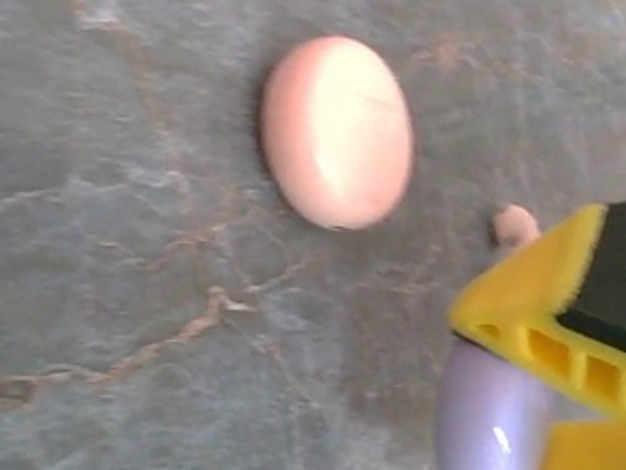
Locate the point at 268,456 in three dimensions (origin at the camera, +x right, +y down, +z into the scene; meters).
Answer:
(-0.011, 0.053, 0.200)

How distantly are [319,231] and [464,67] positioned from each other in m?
0.118

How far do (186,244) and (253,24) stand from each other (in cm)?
6.5

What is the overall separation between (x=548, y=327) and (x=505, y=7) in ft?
0.696

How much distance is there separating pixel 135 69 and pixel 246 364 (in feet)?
0.237

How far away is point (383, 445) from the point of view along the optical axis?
24.1 cm

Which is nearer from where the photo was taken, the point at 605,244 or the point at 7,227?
the point at 7,227

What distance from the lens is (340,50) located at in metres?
0.214

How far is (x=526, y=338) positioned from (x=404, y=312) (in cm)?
7.8

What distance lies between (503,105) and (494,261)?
0.065 m

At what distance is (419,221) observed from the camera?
27.5 centimetres

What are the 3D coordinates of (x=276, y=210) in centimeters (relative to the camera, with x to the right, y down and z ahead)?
(-1.0, -0.6, 21.6)

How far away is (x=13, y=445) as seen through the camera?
144mm

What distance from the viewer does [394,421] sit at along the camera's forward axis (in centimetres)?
24.7

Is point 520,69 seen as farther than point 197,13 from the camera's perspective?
Yes

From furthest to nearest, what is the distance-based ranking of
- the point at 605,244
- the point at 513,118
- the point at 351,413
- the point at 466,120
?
the point at 513,118, the point at 466,120, the point at 351,413, the point at 605,244

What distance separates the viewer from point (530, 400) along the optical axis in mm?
194

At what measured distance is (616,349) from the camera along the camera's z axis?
166 millimetres

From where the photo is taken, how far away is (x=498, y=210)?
0.324 meters

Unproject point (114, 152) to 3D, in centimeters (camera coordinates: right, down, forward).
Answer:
(-4.2, -1.7, 17.4)

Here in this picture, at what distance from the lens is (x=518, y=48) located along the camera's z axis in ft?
1.183

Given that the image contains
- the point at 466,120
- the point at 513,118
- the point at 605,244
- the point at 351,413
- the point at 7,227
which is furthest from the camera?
the point at 513,118

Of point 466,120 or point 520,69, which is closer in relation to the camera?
point 466,120
